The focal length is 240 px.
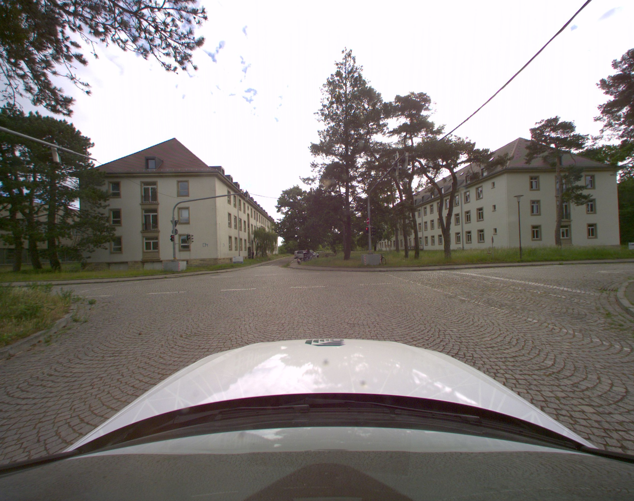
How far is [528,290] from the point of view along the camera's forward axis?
8.16 metres

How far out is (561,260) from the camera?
1907cm

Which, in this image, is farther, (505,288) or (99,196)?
(99,196)

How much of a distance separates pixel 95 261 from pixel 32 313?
3251 cm

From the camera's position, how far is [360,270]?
18.3m

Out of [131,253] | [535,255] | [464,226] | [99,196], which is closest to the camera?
[535,255]

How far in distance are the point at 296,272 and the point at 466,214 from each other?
37627 millimetres

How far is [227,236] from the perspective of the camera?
34.9 meters

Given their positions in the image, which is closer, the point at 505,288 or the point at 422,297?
the point at 422,297

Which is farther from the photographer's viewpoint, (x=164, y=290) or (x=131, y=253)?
(x=131, y=253)

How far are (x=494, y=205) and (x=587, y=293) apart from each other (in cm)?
3437

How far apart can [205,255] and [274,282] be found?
22415 mm

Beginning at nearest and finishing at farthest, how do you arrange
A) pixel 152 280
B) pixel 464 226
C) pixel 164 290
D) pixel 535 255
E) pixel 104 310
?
pixel 104 310
pixel 164 290
pixel 152 280
pixel 535 255
pixel 464 226

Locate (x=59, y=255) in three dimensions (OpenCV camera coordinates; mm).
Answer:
(-24817, 554, 22510)

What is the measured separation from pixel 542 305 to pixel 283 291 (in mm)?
7837

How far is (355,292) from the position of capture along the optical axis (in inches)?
340

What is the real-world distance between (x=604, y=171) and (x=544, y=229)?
12.4m

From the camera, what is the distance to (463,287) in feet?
29.9

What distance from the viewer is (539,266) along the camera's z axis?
16.3 metres

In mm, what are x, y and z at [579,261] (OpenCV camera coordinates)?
(20049, 925, 18415)

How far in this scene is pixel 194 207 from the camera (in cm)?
3057

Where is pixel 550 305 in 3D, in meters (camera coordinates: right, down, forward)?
(6.00, 1.46, 6.22)

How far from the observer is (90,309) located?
23.6 ft
